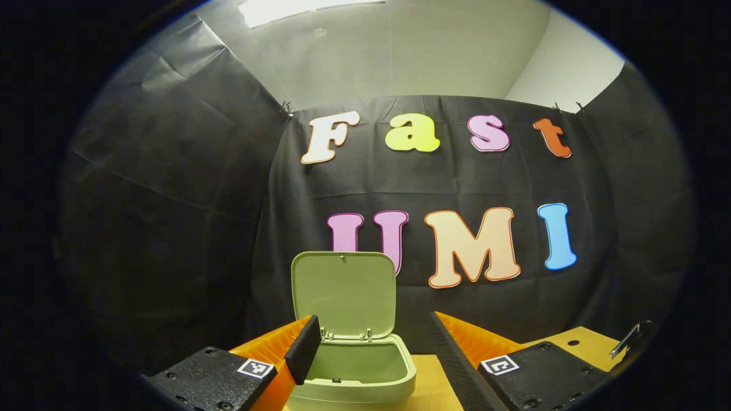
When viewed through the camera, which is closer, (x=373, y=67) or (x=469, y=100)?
(x=469, y=100)

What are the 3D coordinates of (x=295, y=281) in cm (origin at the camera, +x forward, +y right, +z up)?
(35.1, -12.9, -15.4)

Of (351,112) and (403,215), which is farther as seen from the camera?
(351,112)

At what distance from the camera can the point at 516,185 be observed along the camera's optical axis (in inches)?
26.75

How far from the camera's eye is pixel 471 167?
0.75 meters

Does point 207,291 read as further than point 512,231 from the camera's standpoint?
No

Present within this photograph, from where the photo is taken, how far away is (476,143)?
0.77 meters

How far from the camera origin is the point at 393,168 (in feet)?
2.69

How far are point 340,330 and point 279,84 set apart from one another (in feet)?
8.07

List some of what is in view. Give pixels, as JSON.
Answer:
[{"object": "open bin", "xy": [352, 383]}]

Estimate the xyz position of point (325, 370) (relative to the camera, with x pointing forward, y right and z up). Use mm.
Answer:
(316, -91, -394)

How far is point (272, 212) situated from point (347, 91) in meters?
1.80

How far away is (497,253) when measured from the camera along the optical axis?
62.7 cm

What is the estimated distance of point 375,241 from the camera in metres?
0.75

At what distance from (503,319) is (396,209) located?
0.64 meters

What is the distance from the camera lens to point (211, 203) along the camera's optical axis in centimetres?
56.7

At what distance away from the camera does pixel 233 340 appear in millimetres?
551

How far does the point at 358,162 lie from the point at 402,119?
0.31m
